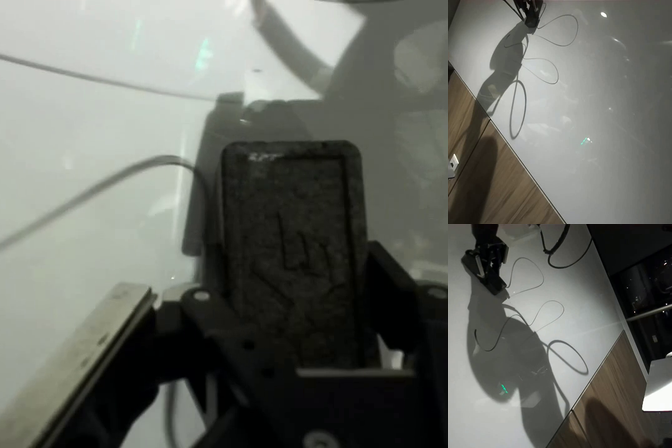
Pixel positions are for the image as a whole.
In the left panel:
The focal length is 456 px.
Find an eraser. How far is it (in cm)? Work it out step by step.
Position in the image: (293, 218)
Endpoints: (223, 260), (366, 248)
Apparent size = sqrt((366 - 223)**2 + (260 - 248)**2) = 144 px
Physical size ~ 4.9 cm
Depth = focal length * physical size / apparent size = 456 * 4.9 / 144 = 15.5 cm
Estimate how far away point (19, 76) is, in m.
0.18
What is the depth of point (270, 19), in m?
0.19
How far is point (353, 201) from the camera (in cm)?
15.8
